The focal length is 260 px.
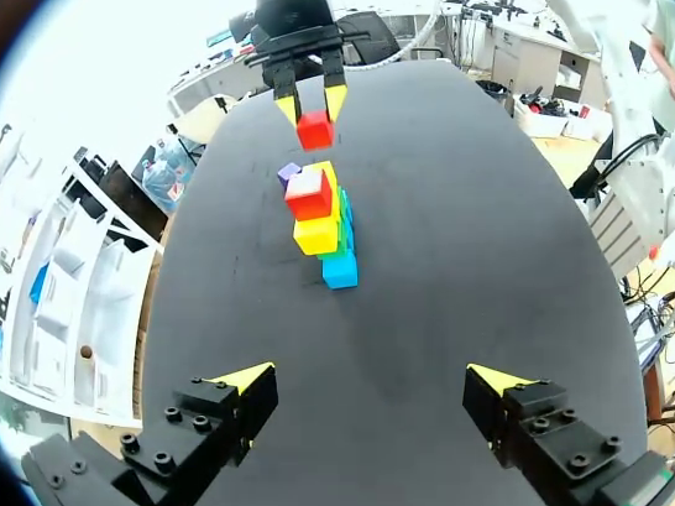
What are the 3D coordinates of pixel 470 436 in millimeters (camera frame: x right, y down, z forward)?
(115, 164, 168)

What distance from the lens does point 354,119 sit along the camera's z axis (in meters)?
0.459

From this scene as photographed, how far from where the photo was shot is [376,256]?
0.289 m

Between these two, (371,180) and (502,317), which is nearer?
(502,317)

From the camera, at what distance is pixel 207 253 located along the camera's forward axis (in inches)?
14.39

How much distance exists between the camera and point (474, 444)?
162 mm

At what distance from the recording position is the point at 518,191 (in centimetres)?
28.9

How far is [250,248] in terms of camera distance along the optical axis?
1.133 feet

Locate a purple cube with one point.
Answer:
[287,172]

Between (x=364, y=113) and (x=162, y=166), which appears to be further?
(x=162, y=166)

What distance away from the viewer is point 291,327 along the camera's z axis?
27.0 centimetres

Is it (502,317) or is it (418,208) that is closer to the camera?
(502,317)

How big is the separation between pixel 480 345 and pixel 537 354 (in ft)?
0.213

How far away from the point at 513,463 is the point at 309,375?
21.8 cm

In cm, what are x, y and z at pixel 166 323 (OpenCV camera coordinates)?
(-26.1, 9.8, 32.0)

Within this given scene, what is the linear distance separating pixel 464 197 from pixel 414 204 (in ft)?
0.222

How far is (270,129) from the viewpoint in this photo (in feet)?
1.711

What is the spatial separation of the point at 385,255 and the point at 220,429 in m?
0.252
